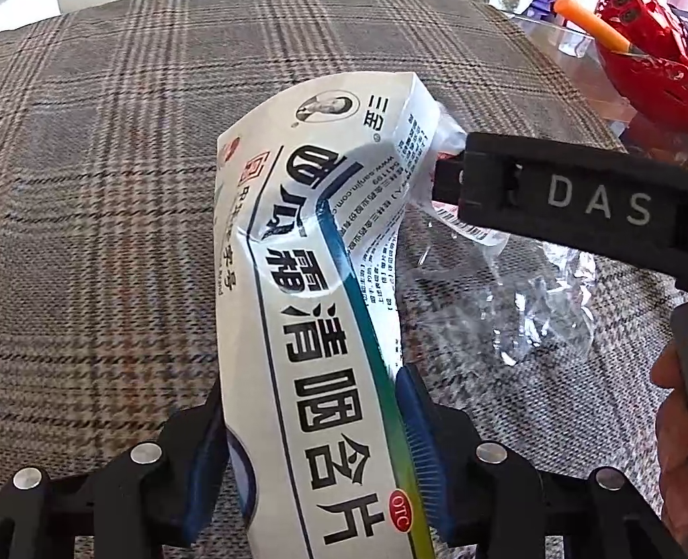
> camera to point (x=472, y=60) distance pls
roughly 314 mm
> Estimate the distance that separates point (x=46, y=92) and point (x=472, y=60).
roughly 348 mm
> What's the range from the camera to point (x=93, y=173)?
roughly 196 mm
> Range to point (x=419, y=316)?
roughly 186 mm
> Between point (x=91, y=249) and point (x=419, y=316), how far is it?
roughly 160 mm
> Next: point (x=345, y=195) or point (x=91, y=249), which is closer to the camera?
point (x=345, y=195)
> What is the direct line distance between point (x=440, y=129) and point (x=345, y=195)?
roughly 36 mm
